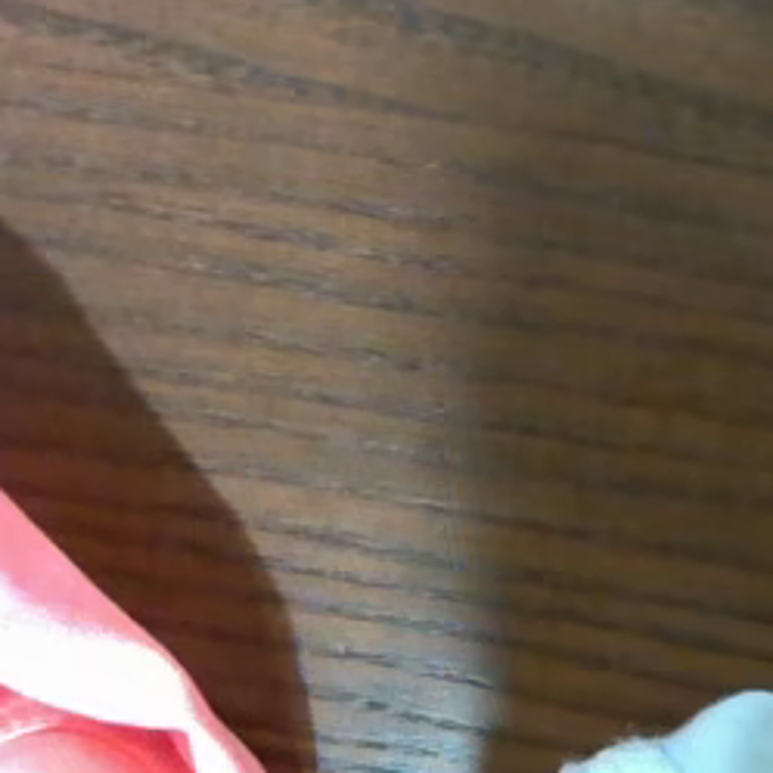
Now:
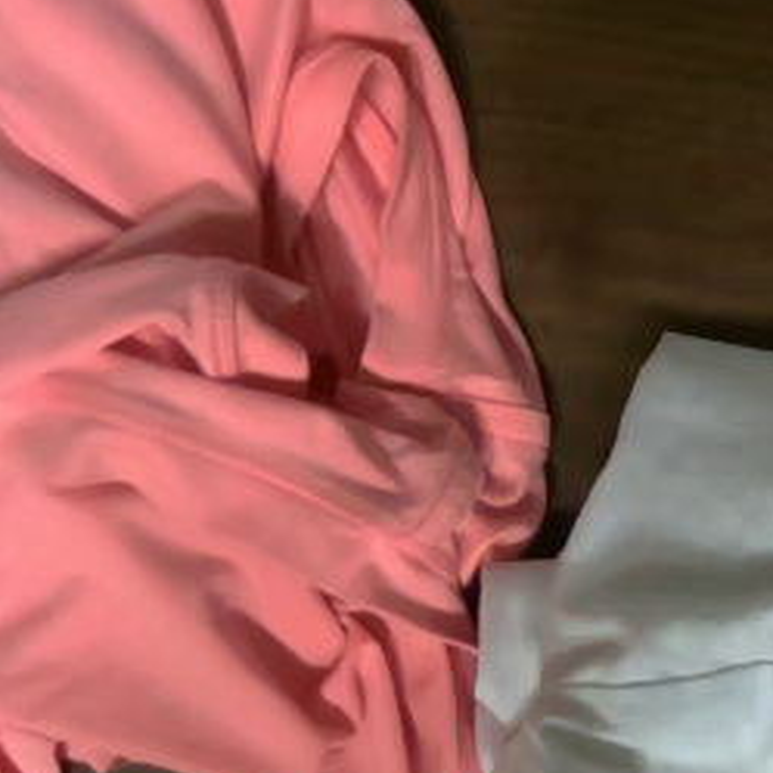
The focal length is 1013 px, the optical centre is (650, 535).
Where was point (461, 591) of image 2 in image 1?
out of view
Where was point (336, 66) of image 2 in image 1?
[18, 772]
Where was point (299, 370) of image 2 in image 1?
out of view
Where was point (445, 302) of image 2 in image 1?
out of view
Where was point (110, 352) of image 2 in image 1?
out of view
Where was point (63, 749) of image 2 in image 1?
out of view
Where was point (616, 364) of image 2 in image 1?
out of view
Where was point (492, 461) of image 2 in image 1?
out of view
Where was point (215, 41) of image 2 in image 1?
out of view
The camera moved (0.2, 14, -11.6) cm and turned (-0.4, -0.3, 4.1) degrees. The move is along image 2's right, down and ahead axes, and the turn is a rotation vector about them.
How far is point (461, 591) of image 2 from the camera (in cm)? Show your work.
Match in image 1: out of view, so can't triangulate
Depth ≈ 25.0 cm
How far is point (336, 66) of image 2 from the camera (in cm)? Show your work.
Match in image 1: (18, 772)
Lens distortion: small
With the camera's turn undone = (18, 772) rotated by (0.4, 0.3, -4.1) degrees = (45, 808)
Disparity in y = 808 - 66 = 742 px
Pixels from centre = 808 - 535 = 273 px
Depth = (focal length · move down - pixels from centre · move ahead) / disparity = (1013 · 14 - 273 · (-11.6)) / 742 = (14182 - (-3166.8)) / 742 = 17348.8 / 742 = 23.4 cm
